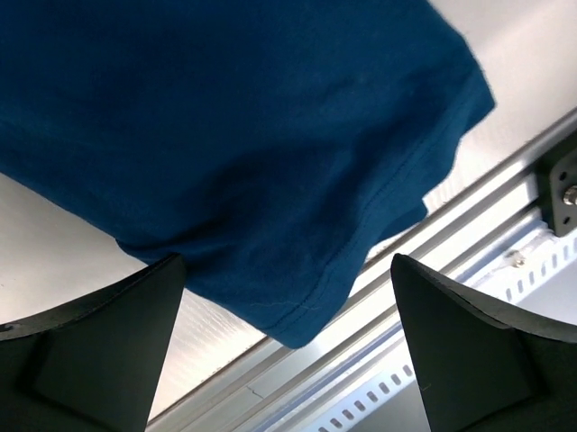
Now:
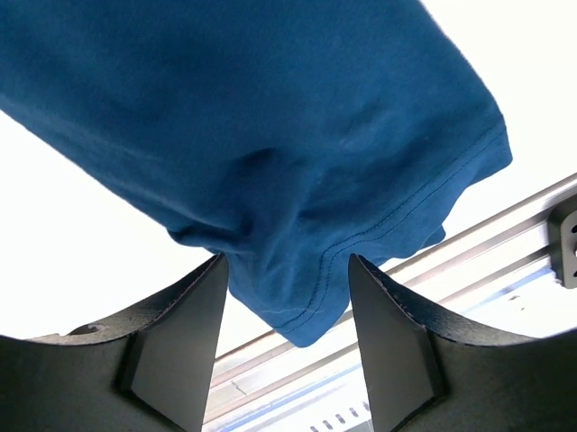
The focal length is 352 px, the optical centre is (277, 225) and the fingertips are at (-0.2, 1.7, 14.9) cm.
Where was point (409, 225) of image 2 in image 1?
[411, 185]
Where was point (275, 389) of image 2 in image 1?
[291, 388]
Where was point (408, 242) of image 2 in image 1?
[412, 203]
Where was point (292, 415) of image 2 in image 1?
[315, 412]
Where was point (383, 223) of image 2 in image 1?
[386, 188]
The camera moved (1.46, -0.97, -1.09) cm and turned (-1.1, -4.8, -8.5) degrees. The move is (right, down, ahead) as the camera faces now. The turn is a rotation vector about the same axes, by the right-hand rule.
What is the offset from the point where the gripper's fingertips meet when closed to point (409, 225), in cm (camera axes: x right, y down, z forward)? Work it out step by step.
Match in image 1: (411, 185)
Lens distortion: small
Corrected for the turn = (411, 185) rotated by (1.1, 4.8, 8.5) degrees = (451, 200)
Shift in x = 451 - 409 = 42 px
Pixels from centre = 451 - 277 = 174 px
Depth = (focal length * move right - pixels from centre * move ahead) / shift = (352 * 1.46 - 174 * (-1.09)) / 42 = (513.92 - (-189.66)) / 42 = 703.58 / 42 = 16.8 cm
Right of the camera = (x - centre x) * depth / focal length = (409 - 277) * 16.8 / 352 = 6.3 cm
Down from the camera = (y - centre y) * depth / focal length = (225 - 225) * 16.8 / 352 = 0.0 cm
Offset = (right, down, depth) - fingertips = (6.3, 0.0, 16.8) - (-0.2, 1.7, 14.9) = (6.5, -1.7, 1.9) cm
Between the fingers? no
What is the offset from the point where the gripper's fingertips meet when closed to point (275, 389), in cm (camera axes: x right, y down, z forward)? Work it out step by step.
Match in image 1: (291, 388)
Lens distortion: small
Corrected for the turn = (291, 388) rotated by (1.1, 4.8, 8.5) degrees = (297, 383)
Shift in x = 297 - 275 = 22 px
Pixels from centre = 297 - 277 = 20 px
Depth = (focal length * move right - pixels from centre * move ahead) / shift = (352 * 1.46 - 20 * (-1.09)) / 22 = (513.92 - (-21.8)) / 22 = 535.72 / 22 = 24.4 cm
Right of the camera = (x - centre x) * depth / focal length = (275 - 277) * 24.4 / 352 = -0.1 cm
Down from the camera = (y - centre y) * depth / focal length = (389 - 225) * 24.4 / 352 = 11.4 cm
Offset = (right, down, depth) - fingertips = (-0.1, 11.4, 24.4) - (-0.2, 1.7, 14.9) = (0.1, 9.7, 9.5) cm
Between the fingers? no
